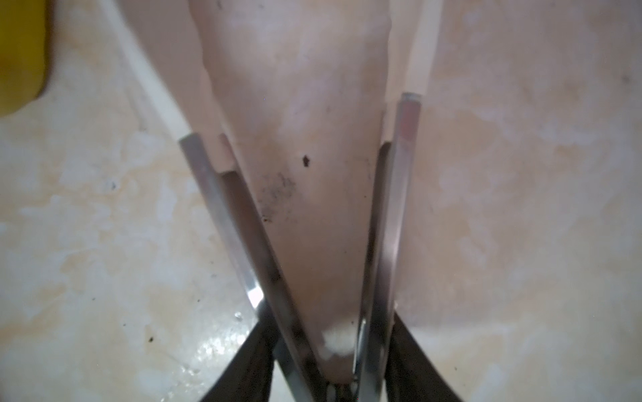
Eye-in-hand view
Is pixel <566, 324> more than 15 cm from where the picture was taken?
no
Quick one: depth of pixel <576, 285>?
9.2 cm
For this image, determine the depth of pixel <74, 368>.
10.4 cm
